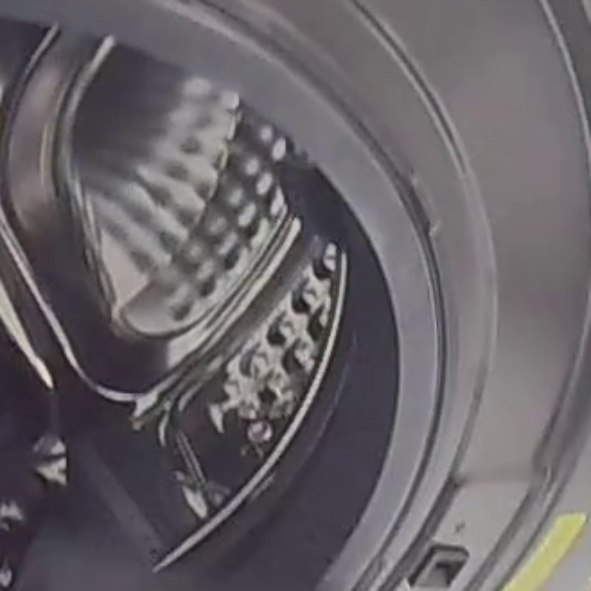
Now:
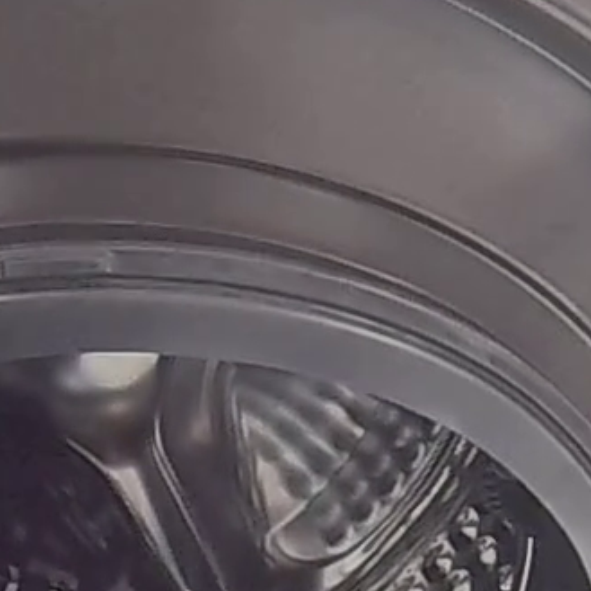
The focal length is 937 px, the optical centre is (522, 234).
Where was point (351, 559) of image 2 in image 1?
[196, 333]
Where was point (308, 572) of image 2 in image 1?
[154, 344]
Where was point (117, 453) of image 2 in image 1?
out of view
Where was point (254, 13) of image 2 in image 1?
out of view
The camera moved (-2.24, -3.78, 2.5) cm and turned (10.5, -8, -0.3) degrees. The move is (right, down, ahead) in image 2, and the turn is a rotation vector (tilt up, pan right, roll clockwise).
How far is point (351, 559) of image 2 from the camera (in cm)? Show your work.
Same point in image 1: (196, 333)
Lens distortion: too large to triangulate
Depth by eye ≈ 60.0 cm
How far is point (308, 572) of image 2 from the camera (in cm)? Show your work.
Same point in image 1: (154, 344)
Lens distortion: too large to triangulate
Depth by eye ≈ 58.7 cm
